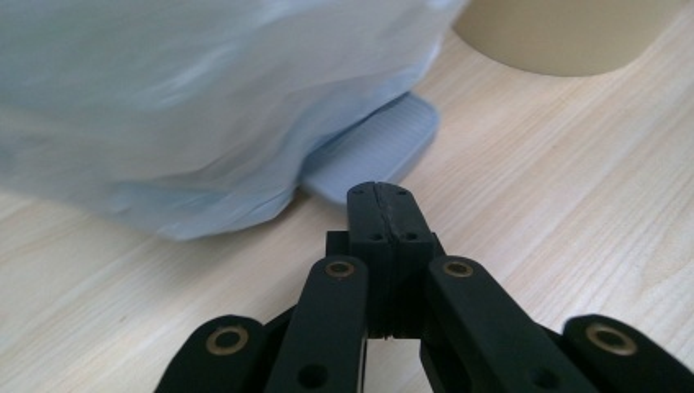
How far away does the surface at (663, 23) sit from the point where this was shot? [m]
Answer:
0.191 metres
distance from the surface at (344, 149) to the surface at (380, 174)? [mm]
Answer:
20 millimetres
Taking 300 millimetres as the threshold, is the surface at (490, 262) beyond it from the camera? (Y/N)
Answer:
N
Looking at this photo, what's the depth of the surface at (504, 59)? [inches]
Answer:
8.5 inches
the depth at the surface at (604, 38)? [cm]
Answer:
18.7 centimetres
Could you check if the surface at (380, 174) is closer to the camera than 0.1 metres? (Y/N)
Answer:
N
